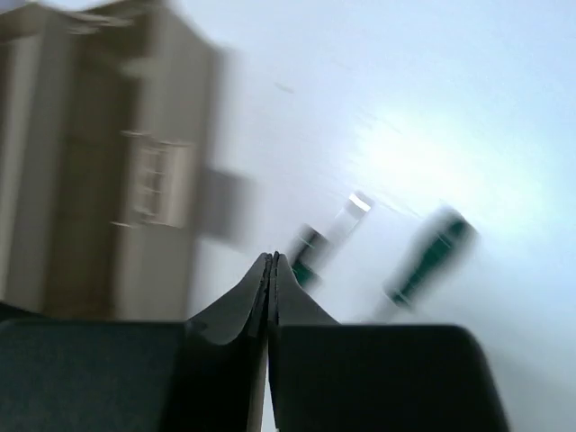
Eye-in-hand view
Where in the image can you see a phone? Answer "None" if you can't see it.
None
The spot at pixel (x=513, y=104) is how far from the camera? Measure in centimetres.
31.6 centimetres.
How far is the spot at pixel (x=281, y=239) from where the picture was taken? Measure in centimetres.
41.9 centimetres.
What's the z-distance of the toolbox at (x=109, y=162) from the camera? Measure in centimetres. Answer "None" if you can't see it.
50.6 centimetres.
